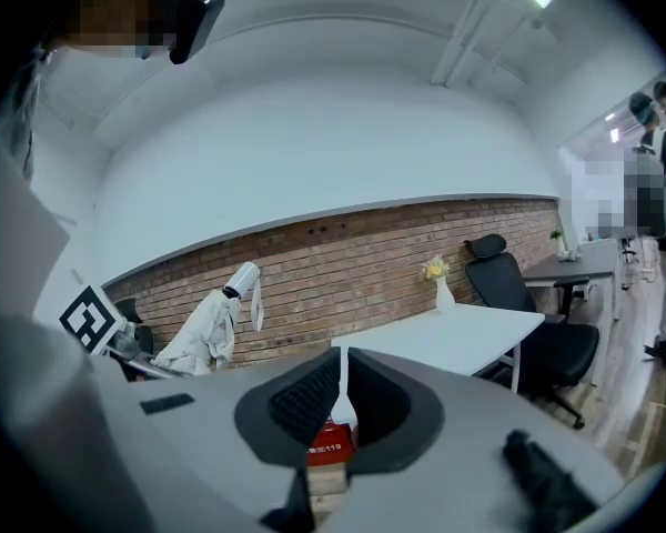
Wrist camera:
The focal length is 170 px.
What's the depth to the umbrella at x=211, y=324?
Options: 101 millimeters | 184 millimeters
184 millimeters
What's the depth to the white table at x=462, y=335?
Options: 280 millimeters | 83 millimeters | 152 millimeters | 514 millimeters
514 millimeters
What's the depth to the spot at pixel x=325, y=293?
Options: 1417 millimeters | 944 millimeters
944 millimeters
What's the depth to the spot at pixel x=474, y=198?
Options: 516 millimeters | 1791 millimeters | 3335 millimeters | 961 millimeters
961 millimeters
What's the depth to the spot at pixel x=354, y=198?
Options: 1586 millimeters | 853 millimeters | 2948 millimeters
853 millimeters
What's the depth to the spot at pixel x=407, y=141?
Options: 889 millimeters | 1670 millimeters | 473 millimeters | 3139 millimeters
889 millimeters
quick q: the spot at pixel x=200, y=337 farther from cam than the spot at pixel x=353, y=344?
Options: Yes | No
No
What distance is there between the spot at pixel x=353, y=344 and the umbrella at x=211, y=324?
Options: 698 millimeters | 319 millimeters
698 millimeters
